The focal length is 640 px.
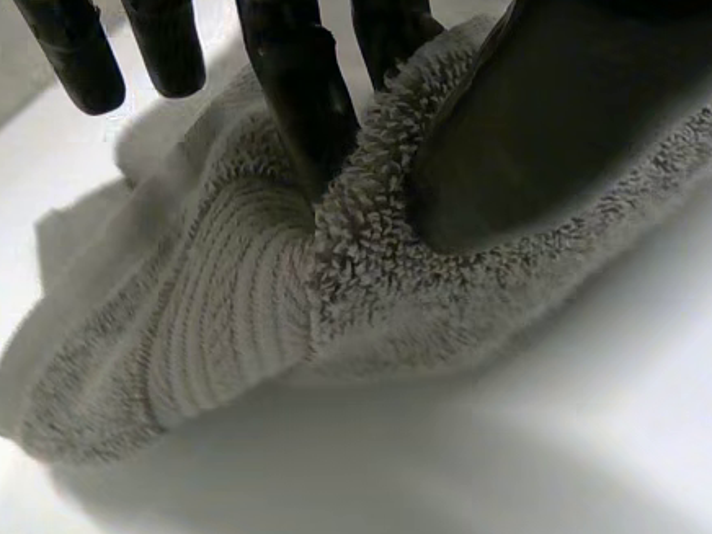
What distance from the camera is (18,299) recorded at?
0.377 m

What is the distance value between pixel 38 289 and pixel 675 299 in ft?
1.104

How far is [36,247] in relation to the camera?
417mm

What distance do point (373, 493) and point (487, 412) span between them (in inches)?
1.67

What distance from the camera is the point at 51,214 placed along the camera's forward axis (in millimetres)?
442

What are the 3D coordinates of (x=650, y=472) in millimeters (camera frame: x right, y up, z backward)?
(76, -53, -163)

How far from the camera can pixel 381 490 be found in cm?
19.2

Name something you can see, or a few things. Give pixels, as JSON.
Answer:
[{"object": "towel", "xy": [253, 306]}]

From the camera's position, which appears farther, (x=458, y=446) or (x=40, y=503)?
(x=40, y=503)

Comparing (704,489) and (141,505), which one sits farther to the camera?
(141,505)

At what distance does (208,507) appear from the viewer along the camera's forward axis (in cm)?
21.6

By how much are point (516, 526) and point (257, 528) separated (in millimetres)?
83

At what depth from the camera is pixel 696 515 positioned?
153 mm

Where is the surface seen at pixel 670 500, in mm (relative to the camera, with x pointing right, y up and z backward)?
(79, -59, -157)

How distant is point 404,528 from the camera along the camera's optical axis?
0.593 ft

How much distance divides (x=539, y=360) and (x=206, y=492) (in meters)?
0.122

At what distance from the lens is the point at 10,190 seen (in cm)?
50.9

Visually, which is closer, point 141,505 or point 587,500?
point 587,500
